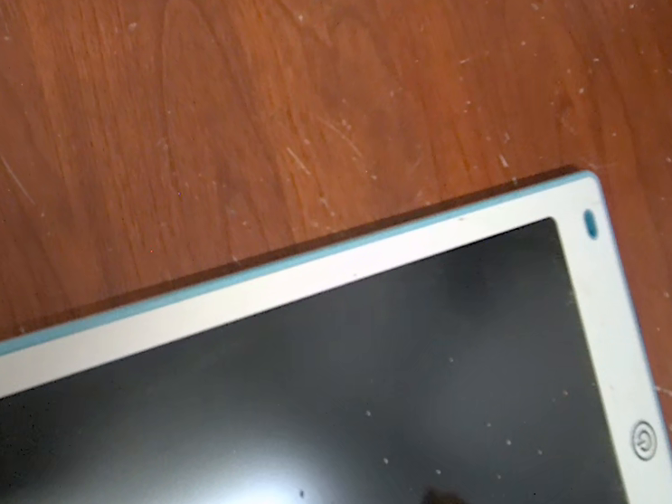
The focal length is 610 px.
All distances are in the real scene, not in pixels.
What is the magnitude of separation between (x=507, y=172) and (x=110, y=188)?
151 mm

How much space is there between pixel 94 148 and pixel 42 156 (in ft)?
0.048

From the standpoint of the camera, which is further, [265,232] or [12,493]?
[265,232]

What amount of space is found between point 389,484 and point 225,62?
12.8 centimetres

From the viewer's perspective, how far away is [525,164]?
0.255 m

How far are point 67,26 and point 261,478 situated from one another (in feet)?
0.421

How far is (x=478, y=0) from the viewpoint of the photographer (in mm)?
247

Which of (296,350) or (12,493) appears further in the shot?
(296,350)

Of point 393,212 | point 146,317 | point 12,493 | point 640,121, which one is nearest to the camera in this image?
point 12,493

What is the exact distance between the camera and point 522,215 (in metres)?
0.248

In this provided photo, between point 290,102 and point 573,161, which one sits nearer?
point 290,102

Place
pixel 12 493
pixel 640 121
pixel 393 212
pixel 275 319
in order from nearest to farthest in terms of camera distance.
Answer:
pixel 12 493
pixel 275 319
pixel 393 212
pixel 640 121

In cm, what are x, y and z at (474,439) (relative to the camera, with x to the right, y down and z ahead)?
(3.9, 5.5, 22.8)

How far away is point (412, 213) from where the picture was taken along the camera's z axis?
0.729ft

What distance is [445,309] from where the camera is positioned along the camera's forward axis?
22.3 centimetres

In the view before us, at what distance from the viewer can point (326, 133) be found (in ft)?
0.660

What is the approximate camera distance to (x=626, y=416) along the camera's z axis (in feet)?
0.897

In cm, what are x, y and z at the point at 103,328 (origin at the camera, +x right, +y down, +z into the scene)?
(-5.9, 1.9, 15.0)

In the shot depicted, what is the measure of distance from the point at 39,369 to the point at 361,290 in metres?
0.101

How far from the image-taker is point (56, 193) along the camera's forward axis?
0.477ft

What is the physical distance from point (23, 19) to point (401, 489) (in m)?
0.169

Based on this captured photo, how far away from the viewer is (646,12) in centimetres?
30.8

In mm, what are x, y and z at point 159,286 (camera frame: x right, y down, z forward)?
(-48, 10, 163)
